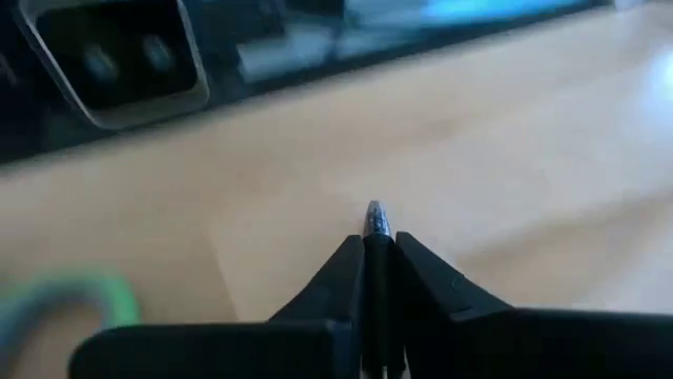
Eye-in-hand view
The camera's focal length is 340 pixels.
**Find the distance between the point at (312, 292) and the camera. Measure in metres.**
about 0.069 m

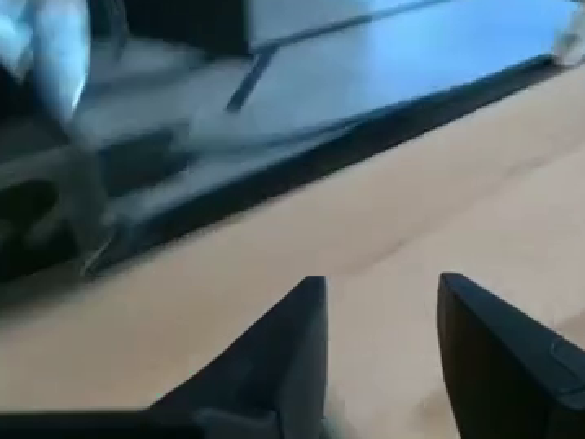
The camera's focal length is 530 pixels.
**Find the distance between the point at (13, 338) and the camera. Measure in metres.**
about 0.173 m

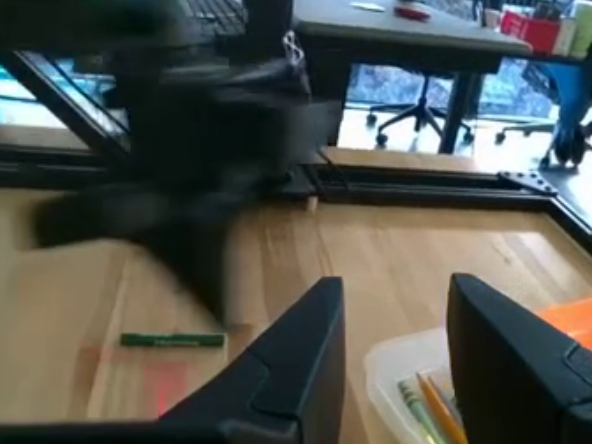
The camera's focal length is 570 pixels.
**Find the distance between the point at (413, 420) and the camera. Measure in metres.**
about 0.384 m

